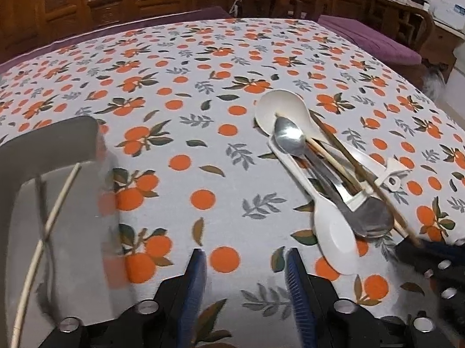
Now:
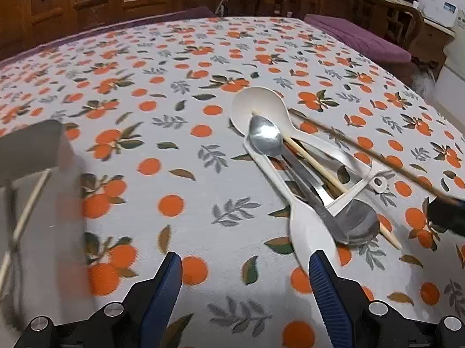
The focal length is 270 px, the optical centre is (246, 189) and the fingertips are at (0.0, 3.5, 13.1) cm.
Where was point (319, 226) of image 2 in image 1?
[340, 220]
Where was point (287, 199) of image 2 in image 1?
[310, 195]
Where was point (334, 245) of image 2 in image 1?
[353, 238]
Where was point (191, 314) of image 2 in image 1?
[225, 299]
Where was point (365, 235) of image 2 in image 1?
[381, 229]
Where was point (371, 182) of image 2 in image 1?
[385, 181]
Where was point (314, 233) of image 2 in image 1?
[336, 226]
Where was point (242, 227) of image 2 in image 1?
[270, 220]
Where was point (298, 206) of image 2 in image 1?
[321, 201]
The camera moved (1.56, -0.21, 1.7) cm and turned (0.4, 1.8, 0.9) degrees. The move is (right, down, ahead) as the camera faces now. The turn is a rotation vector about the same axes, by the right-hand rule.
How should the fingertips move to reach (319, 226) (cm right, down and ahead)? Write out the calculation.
In image 1: (340, 220)
Lens distortion: too large to triangulate
Depth: about 18.4 cm
Right of the camera: about 5.1 cm
Down from the camera: about 2.7 cm
Offset = (right, down, depth) - fingertips = (5.1, 2.7, 18.4) - (0.0, 3.5, 13.1) = (5.1, -0.8, 5.3) cm
Is that point where the fingertips would close? no
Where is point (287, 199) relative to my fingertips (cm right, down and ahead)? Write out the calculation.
In image 1: (310, 195)
Lens distortion: too large to triangulate
Depth: about 20.7 cm
Right of the camera = (x - centre x) * depth / focal length = (287 - 246) * 20.7 / 270 = 3.1 cm
Down from the camera = (y - centre y) * depth / focal length = (199 - 189) * 20.7 / 270 = 0.8 cm
Offset = (right, down, depth) - fingertips = (3.1, 0.8, 20.7) - (0.0, 3.5, 13.1) = (3.1, -2.7, 7.6) cm
Is that point where the fingertips would close? no
